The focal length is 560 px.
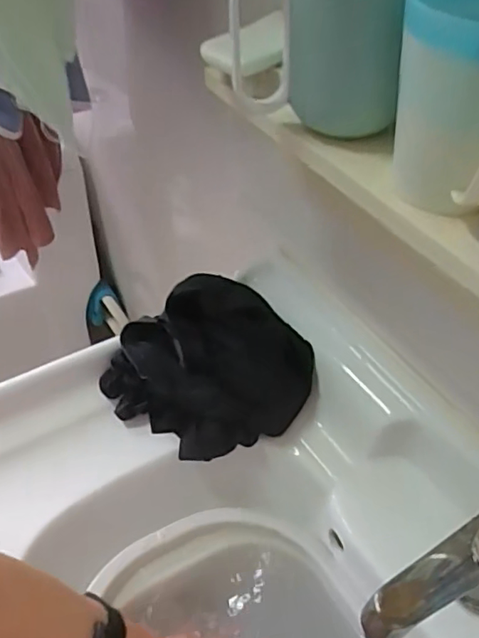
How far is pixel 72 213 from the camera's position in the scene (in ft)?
4.215

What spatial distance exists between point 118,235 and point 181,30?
2.004 feet

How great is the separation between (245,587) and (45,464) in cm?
22.8

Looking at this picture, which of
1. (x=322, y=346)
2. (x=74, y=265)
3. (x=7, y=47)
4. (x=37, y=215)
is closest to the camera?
(x=7, y=47)

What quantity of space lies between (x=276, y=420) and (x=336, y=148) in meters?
0.280

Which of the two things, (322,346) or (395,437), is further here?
(322,346)

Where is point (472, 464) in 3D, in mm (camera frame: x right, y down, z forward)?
(205, 128, 474)

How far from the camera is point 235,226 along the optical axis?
4.218 feet

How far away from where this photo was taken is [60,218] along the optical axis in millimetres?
1281

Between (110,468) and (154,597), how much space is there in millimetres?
133

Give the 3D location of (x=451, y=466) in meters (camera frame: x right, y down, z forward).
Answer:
(0.191, 0.133, 0.485)

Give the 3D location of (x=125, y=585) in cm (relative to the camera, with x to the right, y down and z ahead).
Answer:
(-9.8, 23.0, 47.4)

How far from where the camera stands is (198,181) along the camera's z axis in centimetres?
122.2

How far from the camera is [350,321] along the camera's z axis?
0.606 metres

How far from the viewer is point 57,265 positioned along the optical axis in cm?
135.6

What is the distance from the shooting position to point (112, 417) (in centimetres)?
59.2

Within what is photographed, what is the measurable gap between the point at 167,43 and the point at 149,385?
570 mm

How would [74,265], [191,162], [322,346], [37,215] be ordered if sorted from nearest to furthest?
[322,346] < [37,215] < [191,162] < [74,265]

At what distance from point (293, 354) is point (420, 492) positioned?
0.590ft

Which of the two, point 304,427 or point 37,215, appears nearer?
point 304,427

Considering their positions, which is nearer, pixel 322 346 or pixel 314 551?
pixel 314 551

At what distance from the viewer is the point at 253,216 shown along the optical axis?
4.107 feet

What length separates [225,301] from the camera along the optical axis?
1.791 ft
